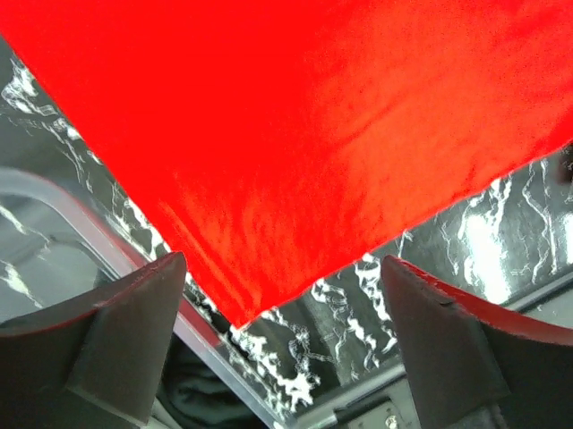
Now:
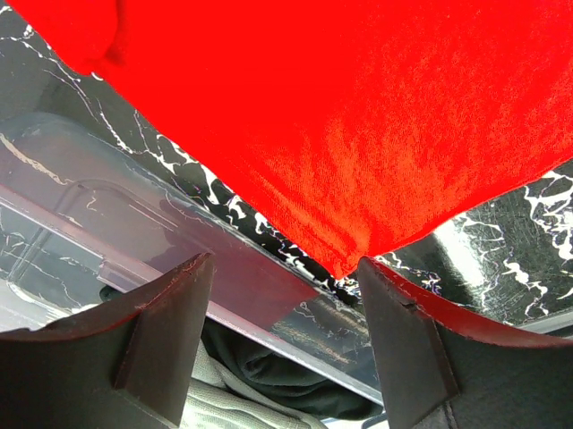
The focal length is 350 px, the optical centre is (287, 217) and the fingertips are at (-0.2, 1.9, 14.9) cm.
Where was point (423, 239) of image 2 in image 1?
[297, 299]
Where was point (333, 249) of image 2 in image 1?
[236, 303]
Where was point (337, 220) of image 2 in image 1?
[242, 279]
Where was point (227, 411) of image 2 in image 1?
out of view
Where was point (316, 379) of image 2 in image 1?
[225, 415]
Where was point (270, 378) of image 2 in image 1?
[192, 405]
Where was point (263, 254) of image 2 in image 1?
[189, 302]
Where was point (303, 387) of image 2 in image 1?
[211, 423]
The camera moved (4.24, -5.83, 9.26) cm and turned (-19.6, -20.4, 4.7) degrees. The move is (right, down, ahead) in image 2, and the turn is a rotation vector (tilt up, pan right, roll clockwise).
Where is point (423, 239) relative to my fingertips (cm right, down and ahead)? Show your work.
In image 1: (297, 299)
Lens distortion: small
With the camera's turn undone = (297, 299) rotated by (19.6, 20.4, -4.7) degrees = (430, 171)
Shift in y = 171 − 239 = -68 px
Pixels from centre = 171 − 217 = -46 px
Depth = (focal length × move down − pixels from centre × move ahead) ÷ shift = (350 × (-5.83) − (-46) × 9.26) ÷ (-68) = (-2040.5 − (-425.96)) ÷ (-68) = -1614.54 ÷ (-68) = 23.7 cm
Right of the camera = (x − centre x) × depth ÷ focal length = (423 − 287) × 23.7 ÷ 350 = 9.2 cm
Down from the camera = (y − centre y) × depth ÷ focal length = (239 − 217) × 23.7 ÷ 350 = 1.5 cm
From the fingertips = (right, down, depth) − fingertips = (9.2, 1.5, 23.7) − (-0.2, 1.9, 14.9) = (9.4, -0.4, 8.8) cm
Between the fingers? no
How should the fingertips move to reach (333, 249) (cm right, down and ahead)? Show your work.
In image 1: (236, 303)
Lens distortion: small
With the camera's turn undone = (236, 303) rotated by (19.6, 20.4, -4.7) degrees = (365, 179)
Shift in y = 179 − 249 = -70 px
Pixels from centre = 179 − 217 = -38 px
Depth = (focal length × move down − pixels from centre × move ahead) ÷ shift = (350 × (-5.83) − (-38) × 9.26) ÷ (-70) = (-2040.5 − (-351.88)) ÷ (-70) = -1688.62 ÷ (-70) = 24.1 cm
Right of the camera = (x − centre x) × depth ÷ focal length = (333 − 287) × 24.1 ÷ 350 = 3.2 cm
Down from the camera = (y − centre y) × depth ÷ focal length = (249 − 217) × 24.1 ÷ 350 = 2.2 cm
From the fingertips = (right, down, depth) − fingertips = (3.2, 2.2, 24.1) − (-0.2, 1.9, 14.9) = (3.4, 0.3, 9.2) cm
Between the fingers? no
